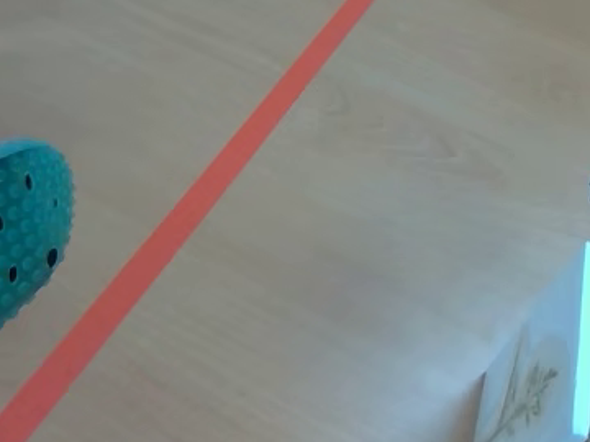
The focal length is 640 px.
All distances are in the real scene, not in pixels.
The estimated distance from the spot at x=140, y=254 to the spot at x=205, y=117 is 11.1cm.
The 3D distance between the spot at x=20, y=103 and the spot at x=81, y=338 comes to 18.3cm.
Looking through the camera, the spot at x=140, y=254 is about 39.3cm away.
